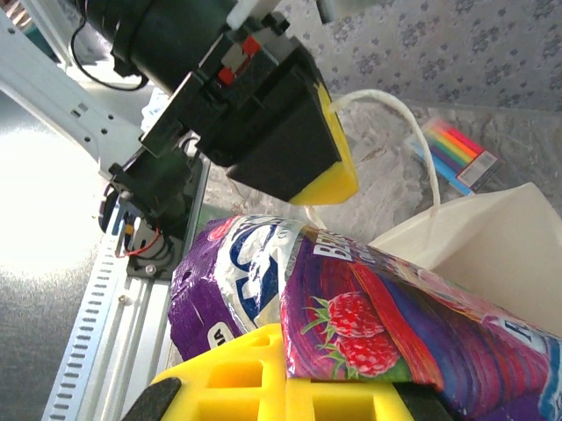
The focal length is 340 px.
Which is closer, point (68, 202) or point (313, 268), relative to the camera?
point (313, 268)

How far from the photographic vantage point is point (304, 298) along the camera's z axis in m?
0.07

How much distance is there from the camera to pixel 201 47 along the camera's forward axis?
14.4 centimetres

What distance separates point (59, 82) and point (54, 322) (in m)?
0.30

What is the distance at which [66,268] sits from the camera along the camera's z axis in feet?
1.55

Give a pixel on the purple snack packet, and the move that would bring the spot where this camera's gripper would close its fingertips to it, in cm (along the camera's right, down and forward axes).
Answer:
(351, 307), offset (1.3, -1.5, -2.2)

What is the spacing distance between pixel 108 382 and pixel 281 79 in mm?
425

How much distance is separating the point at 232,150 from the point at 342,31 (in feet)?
1.59

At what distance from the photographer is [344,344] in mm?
65

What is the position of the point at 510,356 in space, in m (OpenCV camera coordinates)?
(0.051, 0.032, 0.076)

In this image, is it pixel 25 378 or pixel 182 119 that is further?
pixel 25 378

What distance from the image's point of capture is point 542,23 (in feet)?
1.71

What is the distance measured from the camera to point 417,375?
60 millimetres

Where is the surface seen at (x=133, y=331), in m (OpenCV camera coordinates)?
(-0.190, 0.154, 0.435)

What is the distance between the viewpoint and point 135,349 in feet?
1.41

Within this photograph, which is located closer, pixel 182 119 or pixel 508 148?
pixel 182 119

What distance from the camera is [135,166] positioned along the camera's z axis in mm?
373

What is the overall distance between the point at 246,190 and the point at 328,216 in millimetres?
132
